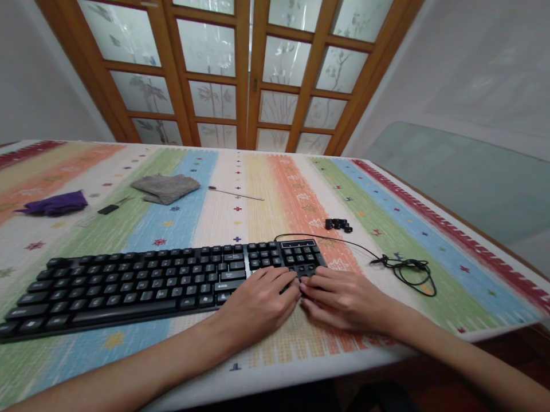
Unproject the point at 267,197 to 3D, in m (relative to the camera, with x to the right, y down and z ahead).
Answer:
(-0.022, -0.032, 0.515)

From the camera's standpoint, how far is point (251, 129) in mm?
1934

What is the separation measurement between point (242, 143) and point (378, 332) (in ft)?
7.664

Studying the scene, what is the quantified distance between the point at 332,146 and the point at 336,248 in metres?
2.234

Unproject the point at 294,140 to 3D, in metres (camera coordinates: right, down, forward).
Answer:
(0.235, -1.042, 2.149)

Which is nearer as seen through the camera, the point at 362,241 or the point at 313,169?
the point at 362,241

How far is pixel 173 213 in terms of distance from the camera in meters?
0.413

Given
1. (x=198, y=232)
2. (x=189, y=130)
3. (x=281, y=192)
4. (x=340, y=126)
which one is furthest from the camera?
(x=340, y=126)

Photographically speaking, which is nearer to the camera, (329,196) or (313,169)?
(329,196)

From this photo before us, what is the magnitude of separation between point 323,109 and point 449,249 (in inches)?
81.80

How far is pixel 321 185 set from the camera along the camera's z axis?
2.023ft

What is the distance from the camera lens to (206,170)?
0.606 m

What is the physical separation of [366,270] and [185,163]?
2.227ft

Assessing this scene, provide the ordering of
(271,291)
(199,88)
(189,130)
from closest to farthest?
(271,291) < (199,88) < (189,130)

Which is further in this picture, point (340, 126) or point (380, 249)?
point (340, 126)

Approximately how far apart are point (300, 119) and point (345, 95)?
0.492 meters

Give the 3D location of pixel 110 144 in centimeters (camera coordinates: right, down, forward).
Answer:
(-63.0, -31.5, 67.6)

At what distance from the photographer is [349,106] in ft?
6.184

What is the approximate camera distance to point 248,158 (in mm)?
738

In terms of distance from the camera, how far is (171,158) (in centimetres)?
65.4

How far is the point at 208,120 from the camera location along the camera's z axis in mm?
1829

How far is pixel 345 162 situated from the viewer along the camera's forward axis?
0.849m

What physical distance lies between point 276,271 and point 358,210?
14.69 inches
